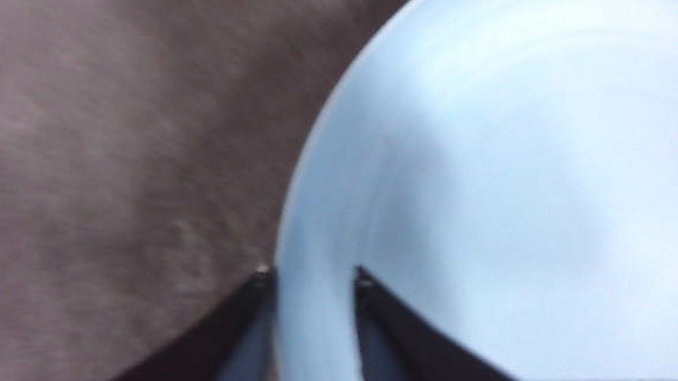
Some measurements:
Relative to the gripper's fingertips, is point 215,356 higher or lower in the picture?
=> lower
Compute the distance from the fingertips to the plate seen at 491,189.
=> 7.6 cm
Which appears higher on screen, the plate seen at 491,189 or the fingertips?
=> the plate seen at 491,189
